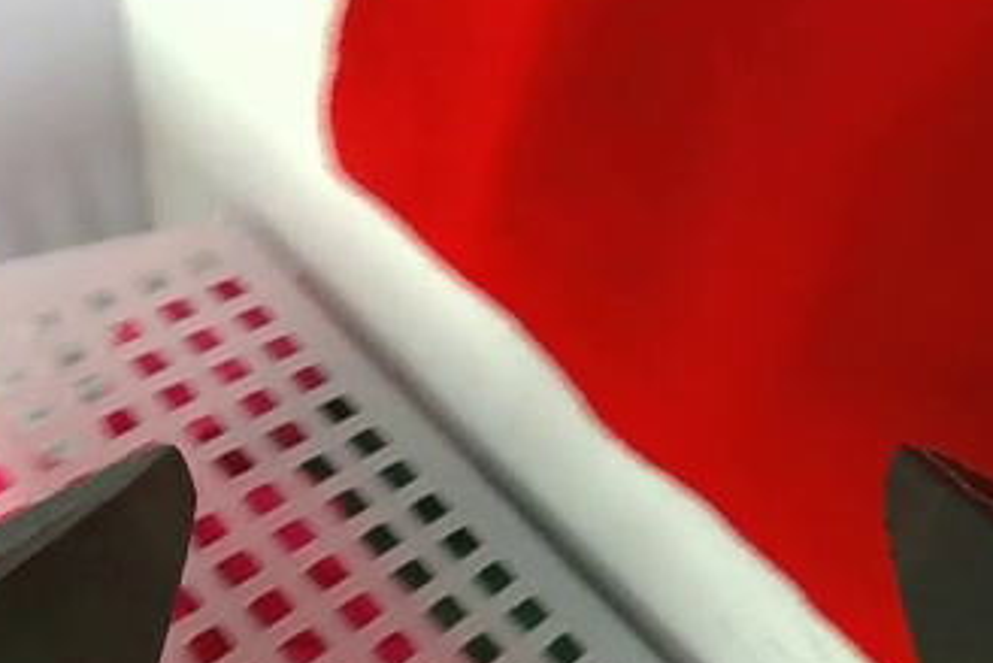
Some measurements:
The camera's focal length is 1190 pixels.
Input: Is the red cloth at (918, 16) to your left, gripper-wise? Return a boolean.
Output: false
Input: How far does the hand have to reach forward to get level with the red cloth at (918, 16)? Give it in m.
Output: approximately 0.024 m
